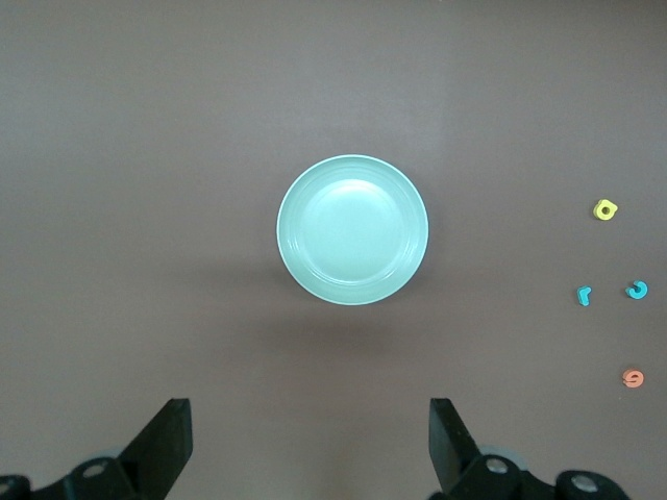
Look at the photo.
measured depth of the green plate ... 21.4 in.
width across the green plate ... 7.7 in.
